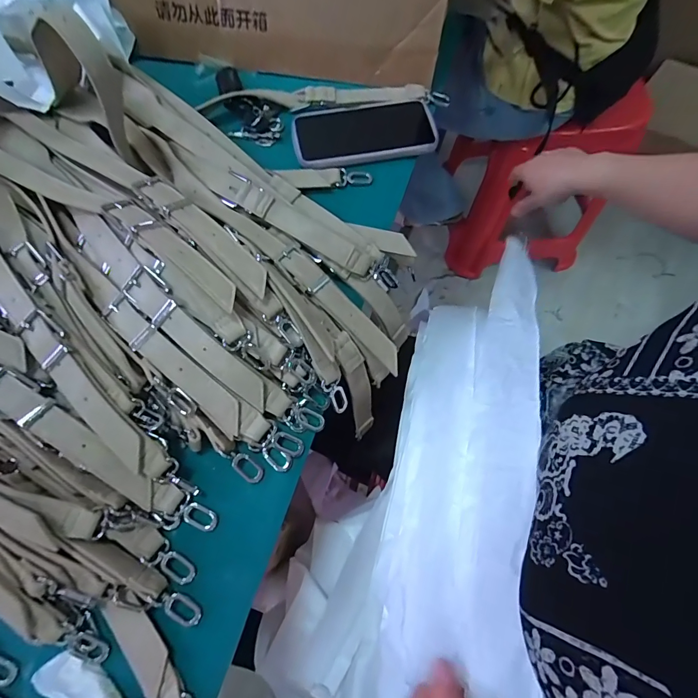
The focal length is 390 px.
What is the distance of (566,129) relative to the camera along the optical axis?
814mm

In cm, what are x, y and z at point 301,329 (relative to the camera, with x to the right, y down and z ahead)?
(-4.3, -1.8, 35.5)

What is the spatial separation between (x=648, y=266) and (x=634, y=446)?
1.407 metres

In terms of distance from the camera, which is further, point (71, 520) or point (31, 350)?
point (31, 350)

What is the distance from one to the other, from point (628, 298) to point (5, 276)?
1.554 metres

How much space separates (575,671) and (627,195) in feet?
1.400

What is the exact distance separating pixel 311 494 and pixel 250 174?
54.0 cm

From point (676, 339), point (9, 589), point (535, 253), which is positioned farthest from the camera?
point (535, 253)

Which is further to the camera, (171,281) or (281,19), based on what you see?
(281,19)

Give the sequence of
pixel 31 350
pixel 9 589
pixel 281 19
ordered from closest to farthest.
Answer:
1. pixel 9 589
2. pixel 31 350
3. pixel 281 19

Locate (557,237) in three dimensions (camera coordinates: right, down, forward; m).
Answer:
(0.608, -0.326, 1.144)

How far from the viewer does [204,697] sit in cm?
29.4

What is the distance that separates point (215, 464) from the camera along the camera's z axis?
34.9 centimetres

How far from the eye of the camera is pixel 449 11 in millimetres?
574

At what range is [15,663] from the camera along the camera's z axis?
0.302 metres

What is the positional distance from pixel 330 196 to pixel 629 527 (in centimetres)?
43.9

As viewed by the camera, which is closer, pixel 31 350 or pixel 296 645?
pixel 31 350

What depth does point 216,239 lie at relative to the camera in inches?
13.81

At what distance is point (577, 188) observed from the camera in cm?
46.1

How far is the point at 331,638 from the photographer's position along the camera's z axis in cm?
41.0

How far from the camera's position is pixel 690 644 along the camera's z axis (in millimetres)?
283

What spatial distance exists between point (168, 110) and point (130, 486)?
40.1 cm

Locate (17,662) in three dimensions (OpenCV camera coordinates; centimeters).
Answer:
(-25.5, 24.1, 30.2)
